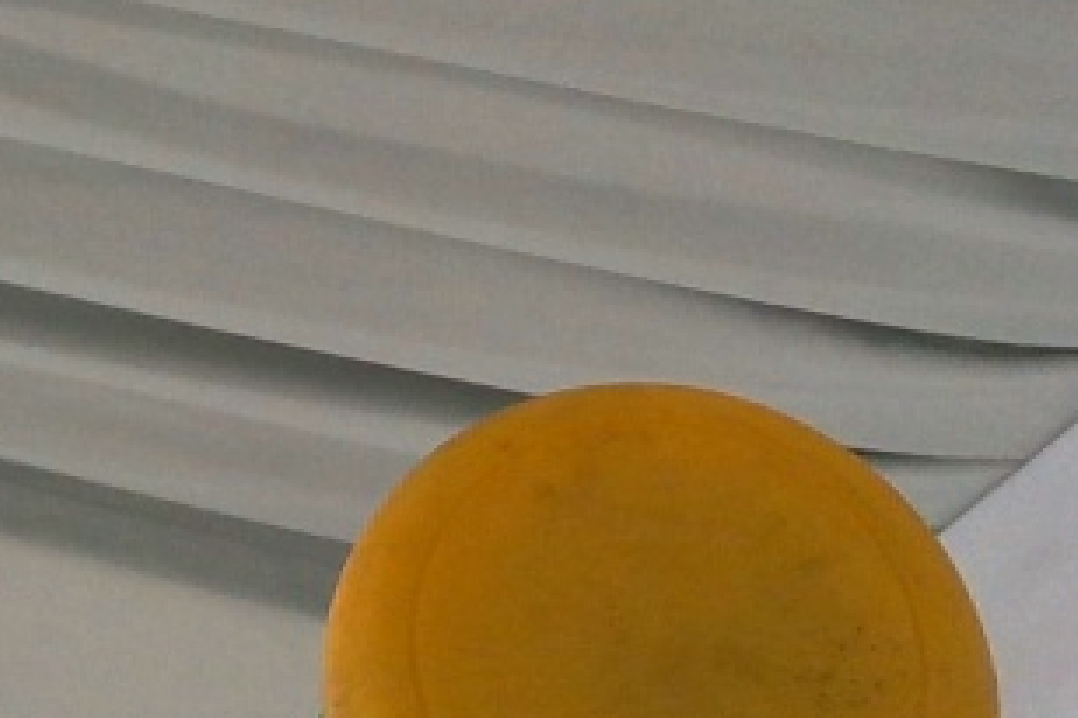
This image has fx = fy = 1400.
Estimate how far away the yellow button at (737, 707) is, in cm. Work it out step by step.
Real size ≈ 3.5 cm
Edges: (327, 707), (995, 707)
Apparent size = 995 - 327 = 668 px
Distance from the camera = focal length × real size / apparent size = 1400 × 3.5 / 668 = 7.3 cm
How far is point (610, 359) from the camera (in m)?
0.609
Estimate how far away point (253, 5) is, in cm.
41.2
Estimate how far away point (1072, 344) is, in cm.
56.3
